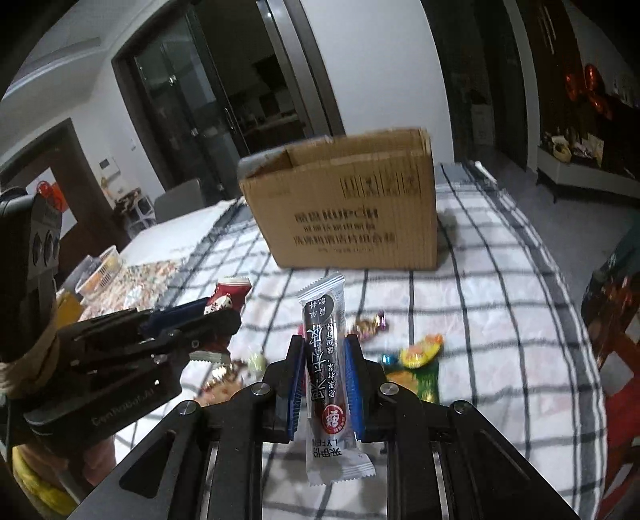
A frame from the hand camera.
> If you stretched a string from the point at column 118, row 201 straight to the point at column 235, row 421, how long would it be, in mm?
2533
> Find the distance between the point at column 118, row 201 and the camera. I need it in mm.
1606
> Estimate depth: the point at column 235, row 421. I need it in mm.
60
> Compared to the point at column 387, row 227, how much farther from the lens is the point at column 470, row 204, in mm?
112
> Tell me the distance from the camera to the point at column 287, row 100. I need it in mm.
2984
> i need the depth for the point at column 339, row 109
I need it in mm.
1106
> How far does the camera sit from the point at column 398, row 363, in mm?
218
